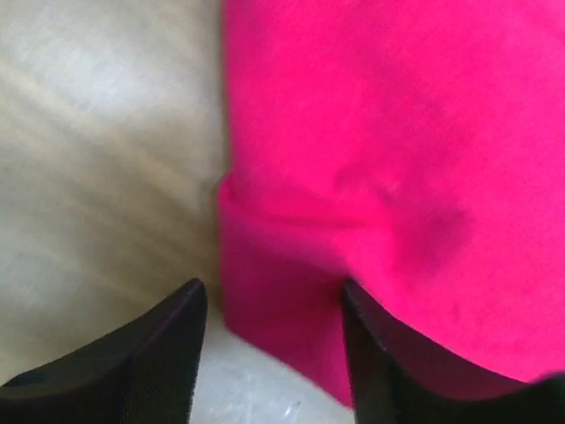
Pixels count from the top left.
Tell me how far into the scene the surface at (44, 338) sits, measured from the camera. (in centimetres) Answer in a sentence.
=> I'd estimate 14 cm.
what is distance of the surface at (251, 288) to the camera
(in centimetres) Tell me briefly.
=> Roughly 15 cm.
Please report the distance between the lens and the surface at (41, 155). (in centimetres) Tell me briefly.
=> 14 cm.
